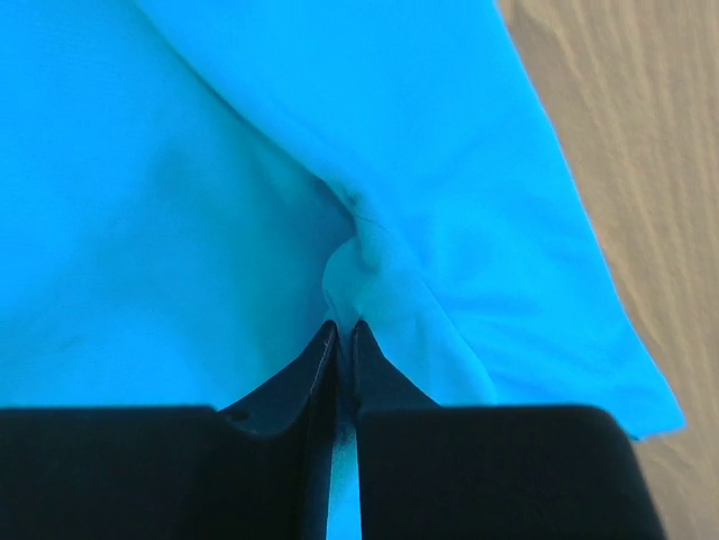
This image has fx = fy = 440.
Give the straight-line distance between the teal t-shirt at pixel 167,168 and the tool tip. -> The gap is 8.5 cm.
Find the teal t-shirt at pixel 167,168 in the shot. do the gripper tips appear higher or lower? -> In the shot, the gripper tips appear lower than the teal t-shirt at pixel 167,168.
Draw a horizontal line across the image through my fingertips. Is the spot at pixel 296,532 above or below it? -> In the image, the spot at pixel 296,532 is below the fingertips.
